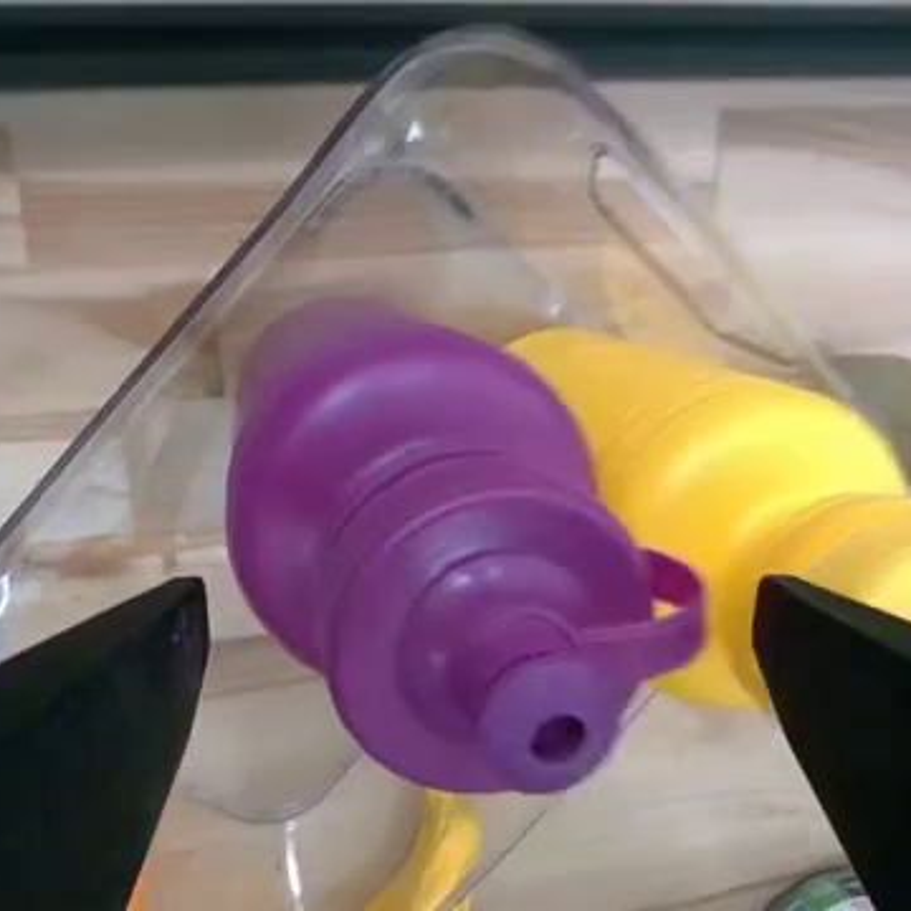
(1) Is the purple bottle at x=418, y=583 higher or lower than the gripper's aim point in the wrist camera, and by what distance? [millimeters]
Solution: Up: 5 millimetres
